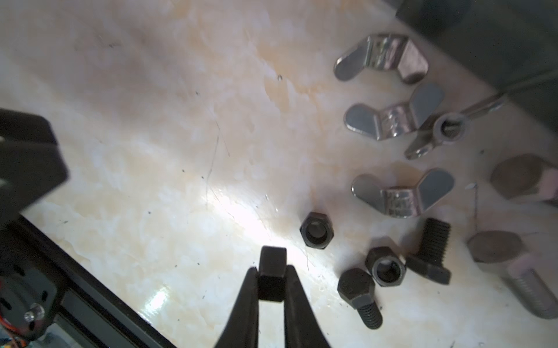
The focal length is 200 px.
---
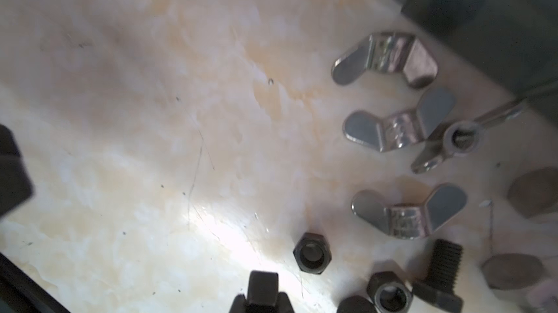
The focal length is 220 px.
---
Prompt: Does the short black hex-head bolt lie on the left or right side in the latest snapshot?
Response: Right

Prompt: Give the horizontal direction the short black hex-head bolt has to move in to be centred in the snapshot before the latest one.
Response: Left

